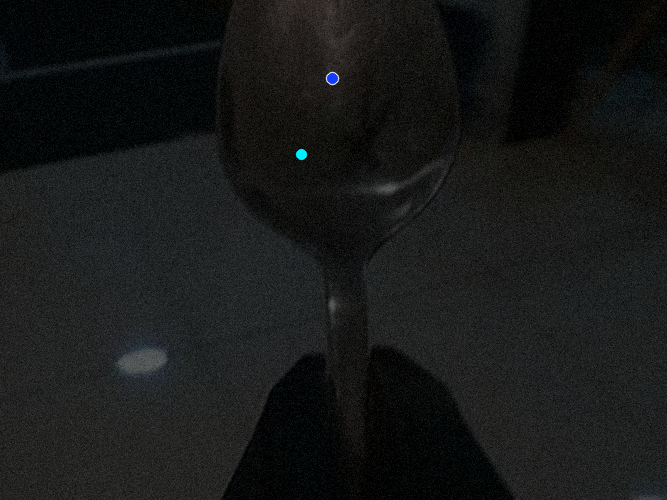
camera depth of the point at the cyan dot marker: 116mm
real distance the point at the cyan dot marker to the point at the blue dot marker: 12mm
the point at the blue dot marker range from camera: 117mm
